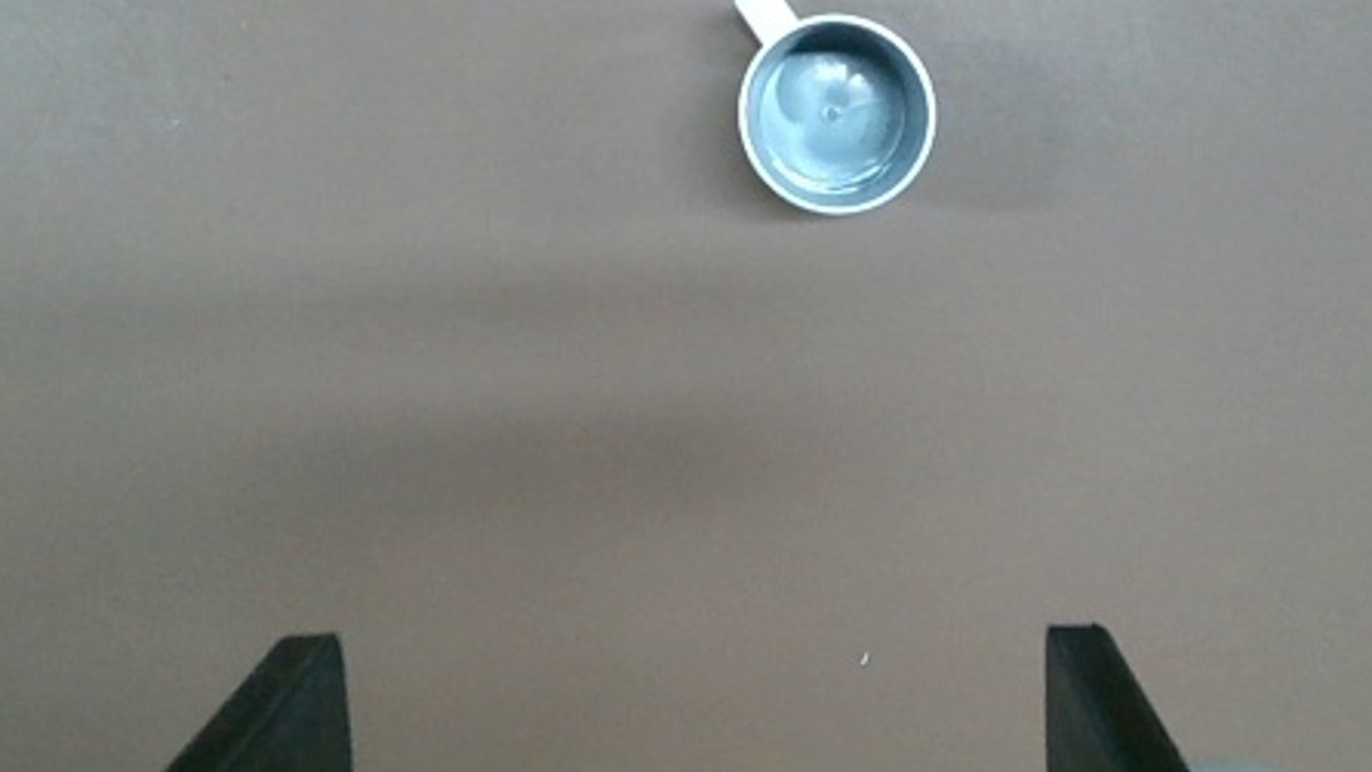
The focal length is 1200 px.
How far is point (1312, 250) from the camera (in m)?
0.59
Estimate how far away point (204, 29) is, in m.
0.60
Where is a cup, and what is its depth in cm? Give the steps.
Position in the image: (838, 99)
Endpoints: (834, 18), (839, 214)
Apparent span = √((839 - 834)² + (214 - 18)²) = 196 px
Real span ≈ 9.2 cm
Depth = focal length × real span / apparent span = 1200 × 9.2 / 196 = 56.3 cm
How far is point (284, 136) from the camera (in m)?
0.60
